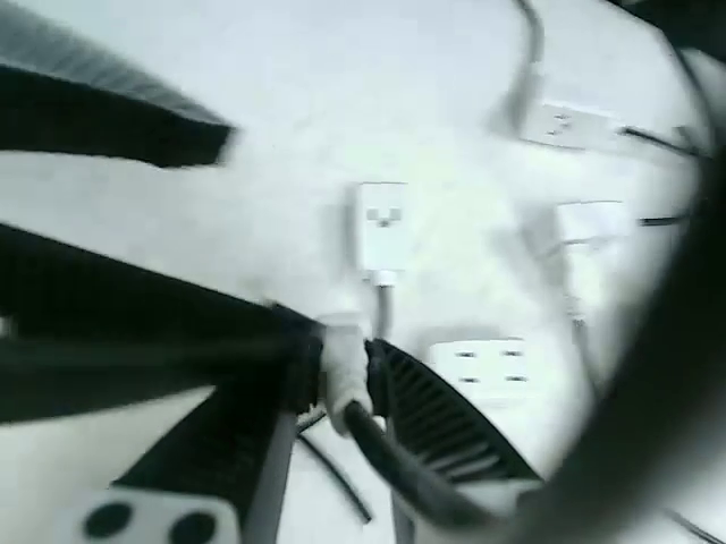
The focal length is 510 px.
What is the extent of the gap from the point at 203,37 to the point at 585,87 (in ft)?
0.87

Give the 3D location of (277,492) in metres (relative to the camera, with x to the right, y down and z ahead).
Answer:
(-0.014, 0.041, 0.093)

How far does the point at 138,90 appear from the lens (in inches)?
4.17

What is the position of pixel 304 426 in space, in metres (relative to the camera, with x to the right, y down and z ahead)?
(-0.023, 0.073, 0.231)

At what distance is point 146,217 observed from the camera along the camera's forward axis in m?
0.28

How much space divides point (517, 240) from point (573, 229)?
2.9 cm

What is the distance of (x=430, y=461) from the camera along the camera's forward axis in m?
0.09

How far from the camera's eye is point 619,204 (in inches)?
11.12

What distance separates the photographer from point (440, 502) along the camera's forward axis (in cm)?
7.5

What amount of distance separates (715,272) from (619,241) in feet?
0.18

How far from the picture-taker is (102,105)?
0.338ft

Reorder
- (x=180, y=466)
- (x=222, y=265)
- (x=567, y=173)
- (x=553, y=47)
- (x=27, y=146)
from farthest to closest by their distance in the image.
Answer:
1. (x=553, y=47)
2. (x=567, y=173)
3. (x=222, y=265)
4. (x=27, y=146)
5. (x=180, y=466)

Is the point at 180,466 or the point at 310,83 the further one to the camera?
the point at 310,83

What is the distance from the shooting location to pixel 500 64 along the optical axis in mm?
364

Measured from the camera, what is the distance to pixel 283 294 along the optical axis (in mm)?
263

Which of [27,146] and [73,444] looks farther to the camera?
[73,444]

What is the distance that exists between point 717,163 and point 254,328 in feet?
1.11
